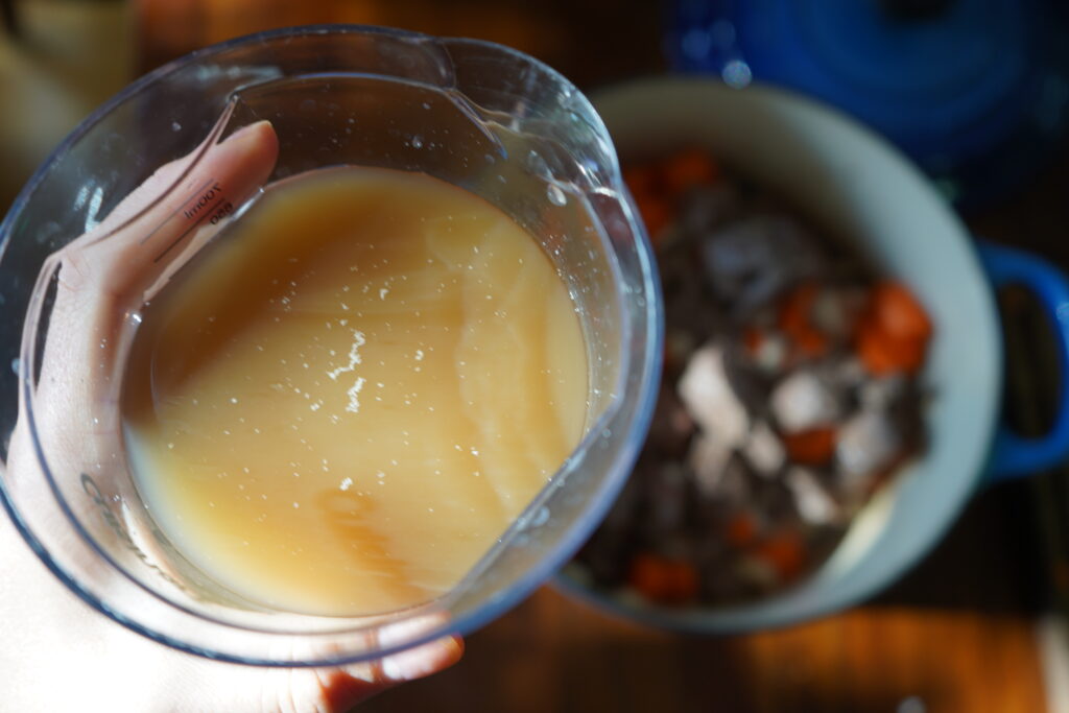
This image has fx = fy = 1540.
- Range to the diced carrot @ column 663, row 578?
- From where the picture was taken, the diced carrot @ column 663, row 578 is about 65.4 cm away.
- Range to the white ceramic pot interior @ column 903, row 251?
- From where the picture was taken, the white ceramic pot interior @ column 903, row 251 is about 66.7 cm away.
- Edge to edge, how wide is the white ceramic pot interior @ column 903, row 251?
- Width-wise, the white ceramic pot interior @ column 903, row 251 comes in at 21.2 cm.
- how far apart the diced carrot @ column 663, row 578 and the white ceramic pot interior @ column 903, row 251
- The real-world distance between the diced carrot @ column 663, row 578 and the white ceramic pot interior @ column 903, row 251 is approximately 17.6 cm.
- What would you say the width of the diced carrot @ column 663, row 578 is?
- A grasp on the diced carrot @ column 663, row 578 requires a jaw opening of about 1.8 cm.
